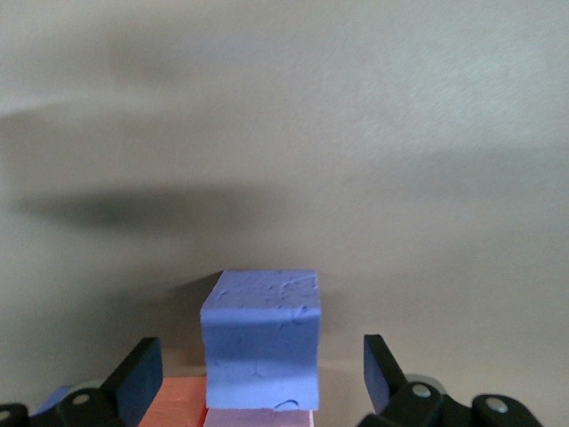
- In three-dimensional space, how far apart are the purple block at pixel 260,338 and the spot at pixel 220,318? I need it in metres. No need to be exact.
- Roughly 0.02 m
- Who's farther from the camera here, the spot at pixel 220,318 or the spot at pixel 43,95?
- The spot at pixel 43,95
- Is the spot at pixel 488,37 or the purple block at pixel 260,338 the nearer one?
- The purple block at pixel 260,338
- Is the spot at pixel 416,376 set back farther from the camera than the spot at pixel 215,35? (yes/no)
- Yes
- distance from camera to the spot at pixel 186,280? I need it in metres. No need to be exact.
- Roughly 0.24 m
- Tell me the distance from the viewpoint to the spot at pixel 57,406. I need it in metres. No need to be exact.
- Roughly 0.10 m
